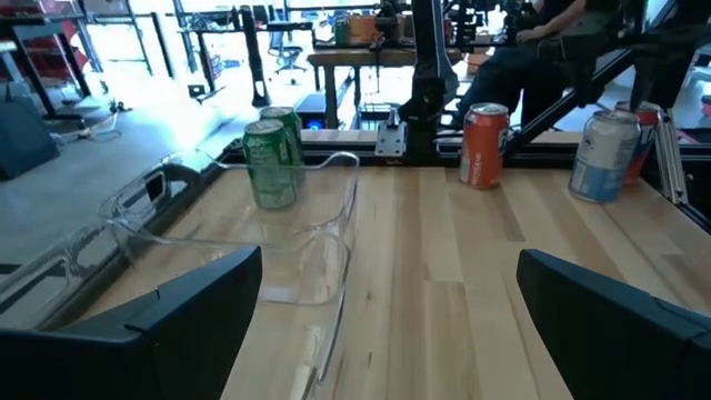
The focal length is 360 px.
If the arm picks up objects in order from the left of the image to the right, which does it grab first, the green soda can @ (282, 115) or the silver-topped can @ (611, 133)?
the green soda can
To set a cup at the far right of the pair in the image, next to which object should it go, the silver-topped can @ (611, 133) or the red metal soda can @ (487, 116)?
the silver-topped can
If the red metal soda can @ (487, 116) were turned to face the green soda can @ (282, 115), would it be facing to the right or left in the photo?
left
